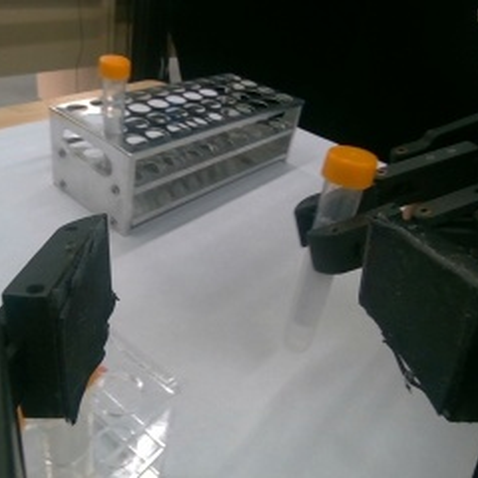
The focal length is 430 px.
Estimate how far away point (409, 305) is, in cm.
8.4
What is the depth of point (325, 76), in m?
1.132
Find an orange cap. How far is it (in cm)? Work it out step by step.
Location: (349, 166)
Opposite edges: (325, 160), (373, 173)
Size in pixels = √((373 − 325)² + (173 − 160)²) = 50 px
True size ≈ 2.0 cm
Distance = focal length × true size / size in pixels = 430 × 2.0 / 50 = 17.2 cm
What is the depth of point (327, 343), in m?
0.284
